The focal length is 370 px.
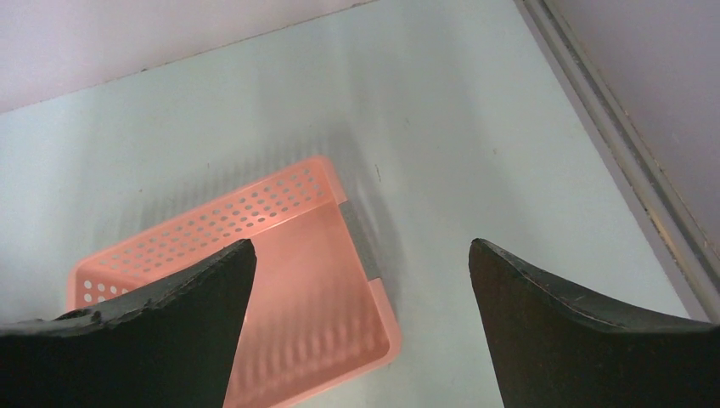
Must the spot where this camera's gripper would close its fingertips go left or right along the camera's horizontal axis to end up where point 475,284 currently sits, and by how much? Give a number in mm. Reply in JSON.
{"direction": "right", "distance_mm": 44}

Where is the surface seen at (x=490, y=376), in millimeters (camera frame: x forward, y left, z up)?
(330, -116, -155)

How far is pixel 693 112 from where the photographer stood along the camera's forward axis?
354 millimetres

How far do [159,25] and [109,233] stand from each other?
0.330 metres

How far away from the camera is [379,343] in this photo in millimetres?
356

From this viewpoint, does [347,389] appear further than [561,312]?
Yes

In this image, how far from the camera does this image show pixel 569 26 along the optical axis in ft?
1.640

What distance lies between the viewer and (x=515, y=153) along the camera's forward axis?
419 millimetres

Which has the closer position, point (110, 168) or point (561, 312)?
point (561, 312)

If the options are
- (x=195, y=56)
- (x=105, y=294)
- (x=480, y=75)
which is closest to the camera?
(x=105, y=294)

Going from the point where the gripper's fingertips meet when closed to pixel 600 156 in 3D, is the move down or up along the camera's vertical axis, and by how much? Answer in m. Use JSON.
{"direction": "up", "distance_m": 0.071}

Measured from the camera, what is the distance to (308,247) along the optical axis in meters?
0.417

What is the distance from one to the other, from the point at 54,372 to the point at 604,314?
98 millimetres

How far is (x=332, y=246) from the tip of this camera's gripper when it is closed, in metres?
0.266

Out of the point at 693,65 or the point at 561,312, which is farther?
the point at 693,65

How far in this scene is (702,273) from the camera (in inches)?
13.43

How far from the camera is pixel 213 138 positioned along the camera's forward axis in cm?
52.3

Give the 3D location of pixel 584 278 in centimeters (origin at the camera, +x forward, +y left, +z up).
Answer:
(34.9, -21.3, -7.0)

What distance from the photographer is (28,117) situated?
0.630 meters

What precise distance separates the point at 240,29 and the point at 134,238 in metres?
0.394

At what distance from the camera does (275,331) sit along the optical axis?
0.384 m

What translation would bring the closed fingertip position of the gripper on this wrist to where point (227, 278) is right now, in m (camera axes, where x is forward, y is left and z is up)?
(-0.032, 0.043, -0.006)

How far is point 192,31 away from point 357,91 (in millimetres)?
305

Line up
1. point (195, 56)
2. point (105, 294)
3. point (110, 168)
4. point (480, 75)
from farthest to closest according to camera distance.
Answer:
point (195, 56) > point (110, 168) > point (480, 75) > point (105, 294)

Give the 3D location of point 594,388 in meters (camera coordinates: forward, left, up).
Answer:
(0.070, -0.045, -0.035)

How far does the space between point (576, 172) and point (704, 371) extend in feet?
1.294

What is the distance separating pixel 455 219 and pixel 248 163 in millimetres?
281
